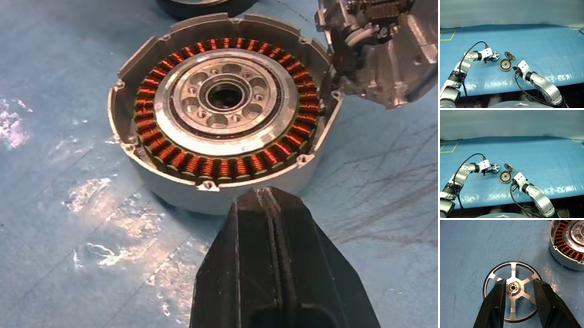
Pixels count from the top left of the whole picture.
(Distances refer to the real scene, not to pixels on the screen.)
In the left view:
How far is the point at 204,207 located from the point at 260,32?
0.085 meters

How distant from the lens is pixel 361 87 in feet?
0.383

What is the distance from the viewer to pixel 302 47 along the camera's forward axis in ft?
0.493

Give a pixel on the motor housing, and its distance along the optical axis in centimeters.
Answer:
(222, 114), 13.7 centimeters

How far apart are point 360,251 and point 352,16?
0.086 m

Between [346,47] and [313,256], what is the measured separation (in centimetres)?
8.5

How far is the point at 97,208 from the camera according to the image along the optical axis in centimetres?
14.9

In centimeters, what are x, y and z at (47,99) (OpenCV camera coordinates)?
(-9.0, -3.4, 18.3)

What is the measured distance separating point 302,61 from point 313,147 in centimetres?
4.4

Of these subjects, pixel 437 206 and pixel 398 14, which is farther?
pixel 437 206

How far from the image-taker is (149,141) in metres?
0.137

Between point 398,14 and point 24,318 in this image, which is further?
point 24,318

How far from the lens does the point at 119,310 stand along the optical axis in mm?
127

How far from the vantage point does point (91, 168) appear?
0.160 meters

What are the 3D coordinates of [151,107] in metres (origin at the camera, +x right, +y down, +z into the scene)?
(-0.028, -0.024, 0.146)

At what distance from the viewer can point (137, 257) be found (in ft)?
0.449

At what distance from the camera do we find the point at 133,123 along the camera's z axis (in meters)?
0.147
